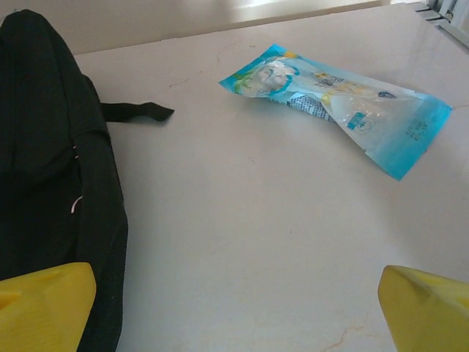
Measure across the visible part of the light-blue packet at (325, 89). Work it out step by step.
Physical span ≈ 17.2 cm
Opposite edges: (260, 55), (429, 145)
Apparent span = √((429 − 260)² + (145 − 55)²) = 191 px
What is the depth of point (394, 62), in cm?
28.3
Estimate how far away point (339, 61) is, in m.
0.297
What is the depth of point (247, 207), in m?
0.193
